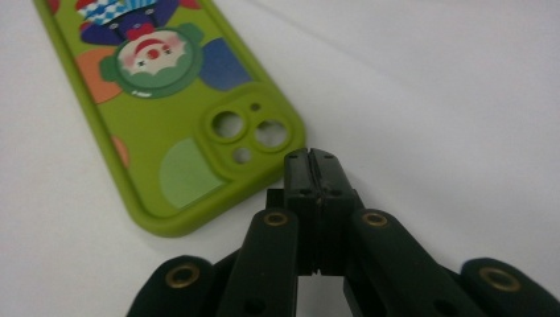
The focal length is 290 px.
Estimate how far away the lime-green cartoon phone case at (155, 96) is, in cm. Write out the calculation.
Real size ≈ 7.4 cm
Opposite edges: (91, 125), (250, 54)
Apparent size = sqrt((250 - 91)^2 + (125 - 54)^2) = 174 px
Depth = focal length * real size / apparent size = 290 * 7.4 / 174 = 12.3 cm
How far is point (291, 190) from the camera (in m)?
0.078
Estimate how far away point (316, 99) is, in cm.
13.7
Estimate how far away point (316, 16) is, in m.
0.156
